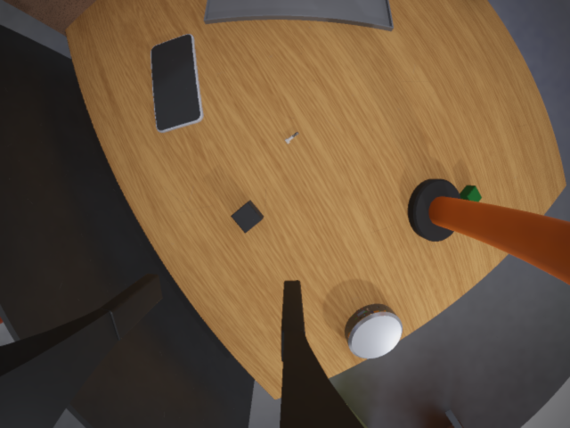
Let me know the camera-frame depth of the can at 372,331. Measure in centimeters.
31.6

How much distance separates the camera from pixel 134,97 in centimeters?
30.2

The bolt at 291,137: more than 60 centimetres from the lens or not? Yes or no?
No.

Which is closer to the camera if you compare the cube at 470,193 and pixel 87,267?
pixel 87,267

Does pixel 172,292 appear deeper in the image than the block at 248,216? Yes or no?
Yes.

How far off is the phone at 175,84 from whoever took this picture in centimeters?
29.4

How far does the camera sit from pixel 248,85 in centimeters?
30.4

